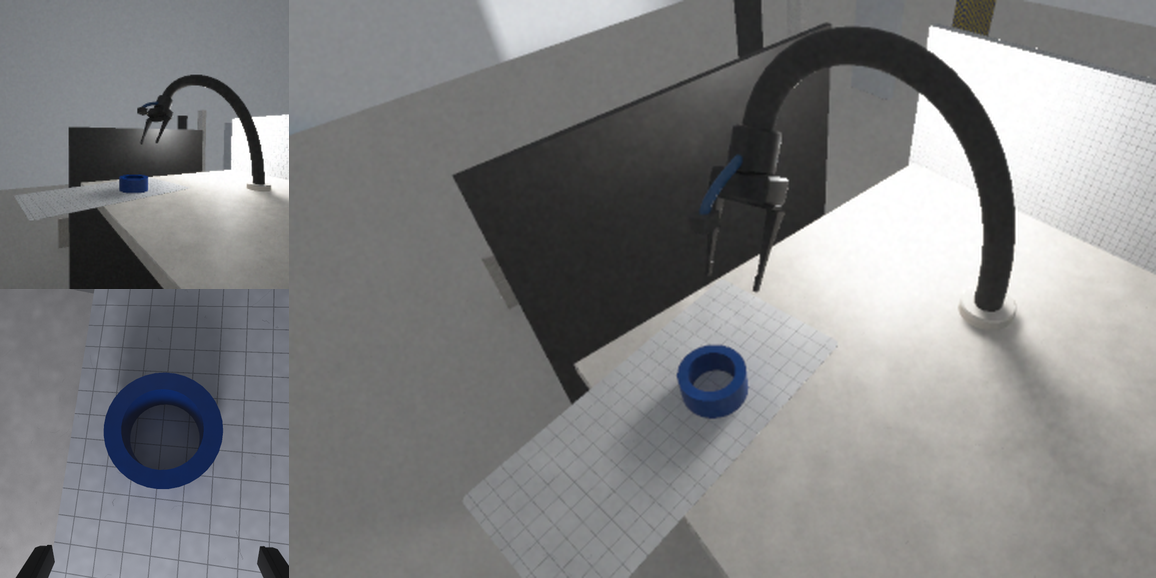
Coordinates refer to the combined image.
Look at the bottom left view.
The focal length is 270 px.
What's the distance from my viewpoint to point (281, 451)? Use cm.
Close to 27.3 cm.
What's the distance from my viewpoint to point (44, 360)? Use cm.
Close to 33.0 cm.
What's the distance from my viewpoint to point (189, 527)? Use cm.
Close to 27.0 cm.
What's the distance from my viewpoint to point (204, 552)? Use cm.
Close to 26.3 cm.
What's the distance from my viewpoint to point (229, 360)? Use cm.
Close to 29.9 cm.
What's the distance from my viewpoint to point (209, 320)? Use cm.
Close to 31.2 cm.
